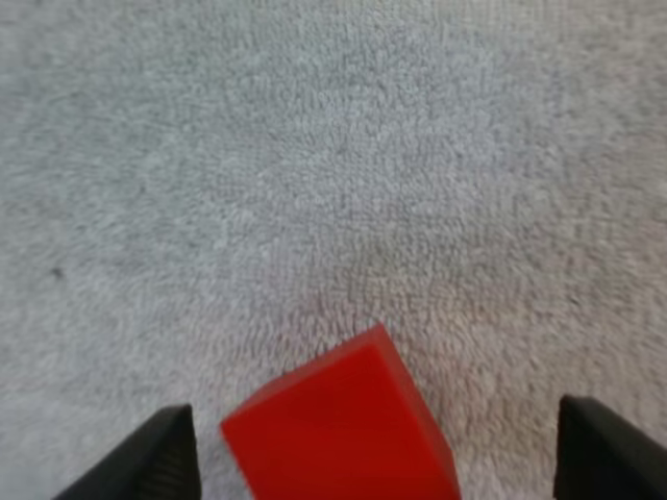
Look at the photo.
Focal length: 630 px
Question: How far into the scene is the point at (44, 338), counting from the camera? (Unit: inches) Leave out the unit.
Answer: 7.0

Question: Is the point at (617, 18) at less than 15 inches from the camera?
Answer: Yep.

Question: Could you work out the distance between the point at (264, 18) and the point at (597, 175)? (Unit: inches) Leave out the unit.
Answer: 3.9

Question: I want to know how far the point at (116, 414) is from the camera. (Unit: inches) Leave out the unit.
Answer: 6.9

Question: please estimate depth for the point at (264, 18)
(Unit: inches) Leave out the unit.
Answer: 6.8

